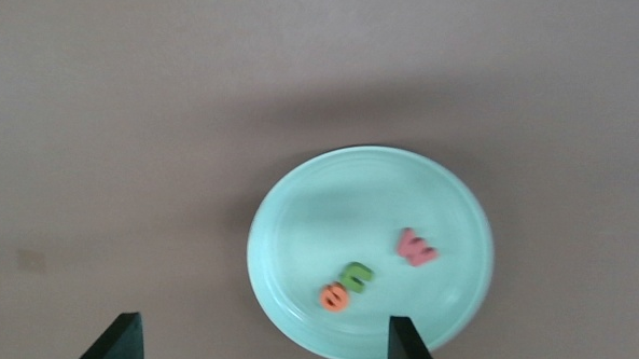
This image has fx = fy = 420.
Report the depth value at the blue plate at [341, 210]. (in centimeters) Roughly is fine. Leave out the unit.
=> 36
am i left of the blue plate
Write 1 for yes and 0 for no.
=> 1
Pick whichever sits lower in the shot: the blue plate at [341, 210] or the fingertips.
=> the fingertips
